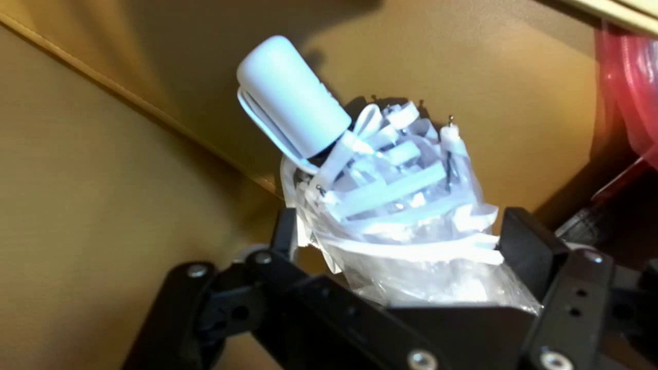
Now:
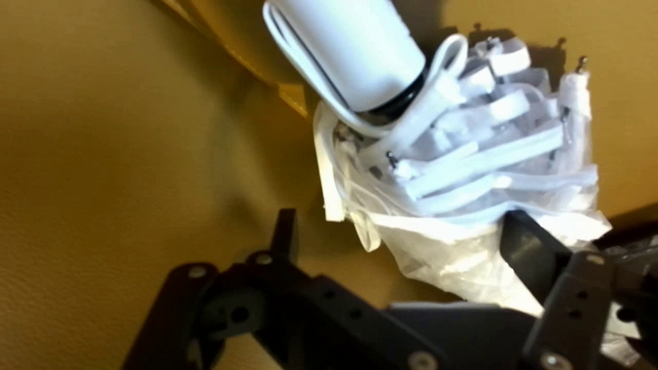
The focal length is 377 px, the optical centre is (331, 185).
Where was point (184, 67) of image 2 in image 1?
[170, 152]
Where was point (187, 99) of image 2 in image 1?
[173, 172]
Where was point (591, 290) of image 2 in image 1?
on the gripper
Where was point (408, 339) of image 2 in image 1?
on the gripper
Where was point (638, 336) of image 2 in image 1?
on the gripper
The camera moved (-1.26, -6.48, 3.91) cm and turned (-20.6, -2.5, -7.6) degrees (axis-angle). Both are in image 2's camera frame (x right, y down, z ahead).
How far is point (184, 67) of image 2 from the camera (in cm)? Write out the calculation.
In image 1: (170, 152)
Lens distortion: small
Corrected for the turn = (170, 152) rotated by (20.6, 2.5, 7.6) degrees = (188, -16)
Disparity in y = -16 - 67 = -83 px
Pixels from centre = -16 - 185 = -201 px
Depth = (focal length × move down - pixels from centre × move ahead) / disparity = (377 × (-6.48) - (-201) × 3.91) / (-83) = (-2442.96 - (-785.91)) / (-83) = -1657.05 / (-83) = 20.0 cm
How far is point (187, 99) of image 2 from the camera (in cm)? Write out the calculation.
In image 1: (173, 172)
Lens distortion: small
Corrected for the turn = (173, 172) rotated by (20.6, 2.5, 7.6) degrees = (191, 8)
Disparity in y = 8 - 99 = -91 px
Pixels from centre = 8 - 185 = -177 px
Depth = (focal length × move down - pixels from centre × move ahead) / disparity = (377 × (-6.48) - (-177) × 3.91) / (-91) = (-2442.96 - (-692.07)) / (-91) = -1750.89 / (-91) = 19.2 cm
